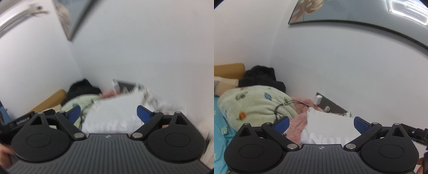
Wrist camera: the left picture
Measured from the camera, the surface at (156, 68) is 344mm away.
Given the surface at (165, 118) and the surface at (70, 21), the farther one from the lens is the surface at (70, 21).
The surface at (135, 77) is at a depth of 479mm.
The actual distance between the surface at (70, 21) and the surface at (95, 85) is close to 705mm.
